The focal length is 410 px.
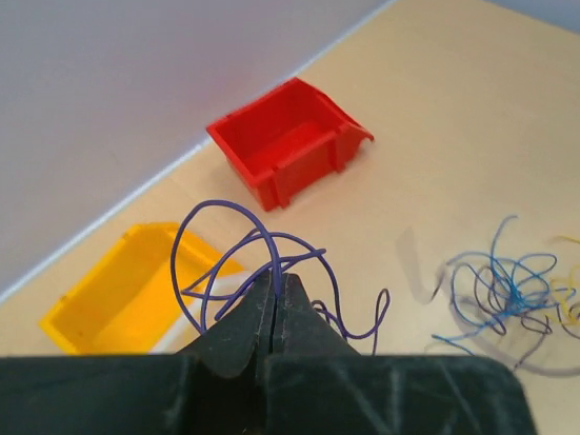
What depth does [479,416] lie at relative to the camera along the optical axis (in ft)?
0.098

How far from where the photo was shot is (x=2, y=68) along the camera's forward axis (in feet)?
1.308

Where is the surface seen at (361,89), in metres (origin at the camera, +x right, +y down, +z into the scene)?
(0.110, -0.196, 0.635)

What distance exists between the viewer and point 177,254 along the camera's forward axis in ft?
1.693

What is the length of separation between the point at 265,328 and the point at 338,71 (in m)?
0.634

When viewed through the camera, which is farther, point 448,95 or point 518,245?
point 448,95

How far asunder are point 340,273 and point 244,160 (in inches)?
8.59

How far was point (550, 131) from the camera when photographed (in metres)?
0.545

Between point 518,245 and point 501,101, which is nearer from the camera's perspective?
point 518,245

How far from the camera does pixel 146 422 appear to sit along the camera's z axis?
31 millimetres

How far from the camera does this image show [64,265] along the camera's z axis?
537 mm

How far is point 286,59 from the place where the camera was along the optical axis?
652mm

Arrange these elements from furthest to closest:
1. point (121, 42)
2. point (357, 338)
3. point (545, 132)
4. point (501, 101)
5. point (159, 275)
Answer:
point (501, 101), point (545, 132), point (159, 275), point (121, 42), point (357, 338)

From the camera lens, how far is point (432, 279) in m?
0.458

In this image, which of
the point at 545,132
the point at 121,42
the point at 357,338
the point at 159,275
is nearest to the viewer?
the point at 357,338

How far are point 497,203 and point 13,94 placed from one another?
1.793ft

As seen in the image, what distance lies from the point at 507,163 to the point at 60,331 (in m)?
0.556

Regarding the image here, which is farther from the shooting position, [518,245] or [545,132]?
[545,132]

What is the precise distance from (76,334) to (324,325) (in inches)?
16.94

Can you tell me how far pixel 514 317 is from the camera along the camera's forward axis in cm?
42.2

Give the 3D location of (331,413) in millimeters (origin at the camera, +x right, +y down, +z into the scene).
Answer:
(3, 15, 30)

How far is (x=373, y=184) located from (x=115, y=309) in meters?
0.352

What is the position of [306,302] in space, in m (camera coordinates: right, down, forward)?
(0.005, 0.023, 0.109)
